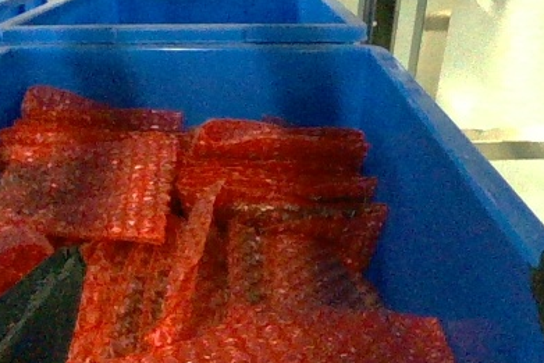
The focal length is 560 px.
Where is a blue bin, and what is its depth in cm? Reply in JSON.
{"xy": [174, 13], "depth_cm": 94.7}
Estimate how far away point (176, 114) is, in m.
0.483
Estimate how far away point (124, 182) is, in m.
0.395
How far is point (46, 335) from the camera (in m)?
0.083
